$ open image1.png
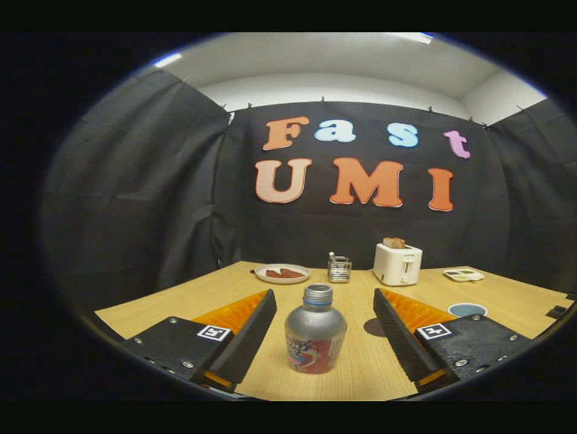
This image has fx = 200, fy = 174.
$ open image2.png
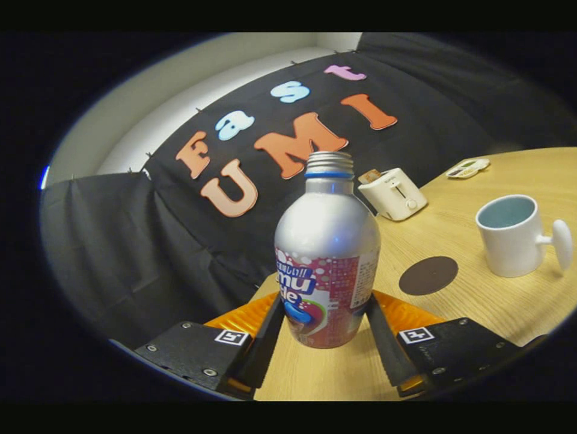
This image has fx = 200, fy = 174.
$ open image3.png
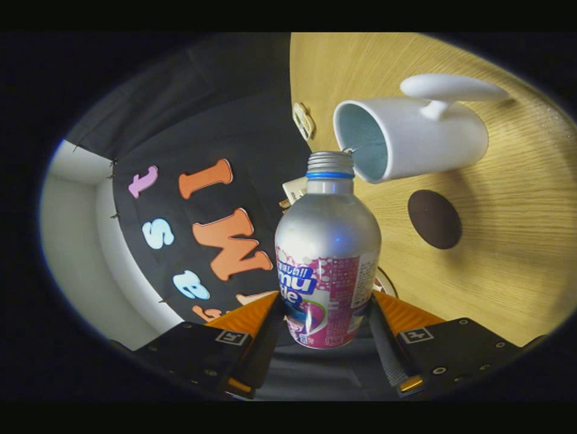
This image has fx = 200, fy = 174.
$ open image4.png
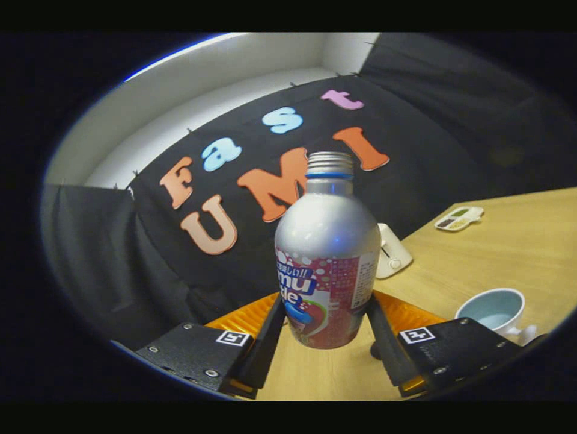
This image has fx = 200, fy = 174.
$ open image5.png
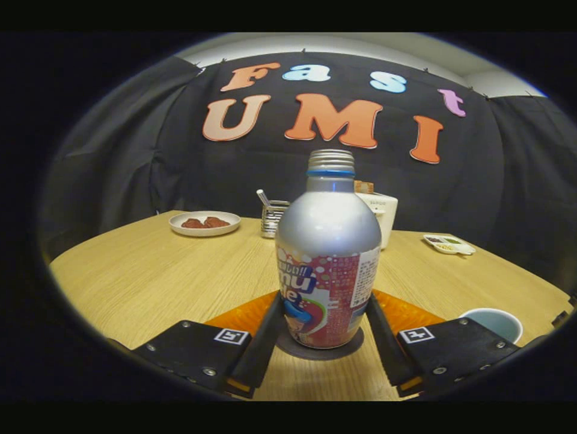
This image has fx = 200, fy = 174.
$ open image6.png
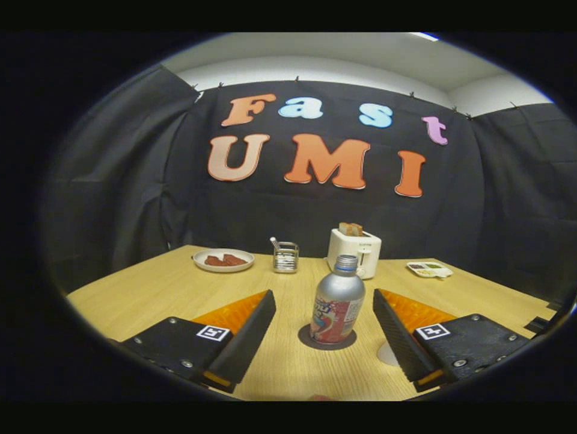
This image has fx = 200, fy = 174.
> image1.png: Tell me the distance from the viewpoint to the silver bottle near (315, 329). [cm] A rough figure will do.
17 centimeters
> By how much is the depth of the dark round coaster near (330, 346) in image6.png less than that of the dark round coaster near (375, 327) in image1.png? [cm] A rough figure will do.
7 centimeters
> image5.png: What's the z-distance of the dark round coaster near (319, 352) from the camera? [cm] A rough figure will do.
13 centimeters
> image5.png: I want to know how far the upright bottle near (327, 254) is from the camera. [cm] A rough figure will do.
9 centimeters
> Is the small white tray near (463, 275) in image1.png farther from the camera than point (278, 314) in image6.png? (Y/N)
Y
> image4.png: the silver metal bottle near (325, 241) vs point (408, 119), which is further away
Point (408, 119)
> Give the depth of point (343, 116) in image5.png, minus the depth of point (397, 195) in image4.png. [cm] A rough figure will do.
-10 centimeters
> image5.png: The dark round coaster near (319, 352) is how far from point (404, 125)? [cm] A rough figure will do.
76 centimeters
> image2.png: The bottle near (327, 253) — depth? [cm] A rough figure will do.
9 centimeters
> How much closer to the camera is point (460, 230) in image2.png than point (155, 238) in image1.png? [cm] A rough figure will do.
50 centimeters
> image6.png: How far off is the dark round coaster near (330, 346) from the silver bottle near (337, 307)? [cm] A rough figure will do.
10 centimeters
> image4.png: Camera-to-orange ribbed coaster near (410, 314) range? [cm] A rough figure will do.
8 centimeters
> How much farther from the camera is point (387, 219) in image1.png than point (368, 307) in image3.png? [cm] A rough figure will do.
66 centimeters
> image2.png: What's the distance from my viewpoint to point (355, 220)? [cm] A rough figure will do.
10 centimeters
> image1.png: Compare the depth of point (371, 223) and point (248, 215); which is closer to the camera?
Point (371, 223)
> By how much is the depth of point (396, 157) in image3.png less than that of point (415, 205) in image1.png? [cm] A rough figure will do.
65 centimeters
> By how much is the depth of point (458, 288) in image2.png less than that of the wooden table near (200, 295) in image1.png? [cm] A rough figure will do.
33 centimeters
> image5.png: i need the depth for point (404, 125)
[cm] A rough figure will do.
54 centimeters
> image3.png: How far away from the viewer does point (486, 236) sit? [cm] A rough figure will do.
10 centimeters
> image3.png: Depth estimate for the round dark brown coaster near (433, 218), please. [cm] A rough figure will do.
17 centimeters
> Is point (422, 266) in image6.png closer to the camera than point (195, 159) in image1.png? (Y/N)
Y
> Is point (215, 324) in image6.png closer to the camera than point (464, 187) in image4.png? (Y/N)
Y
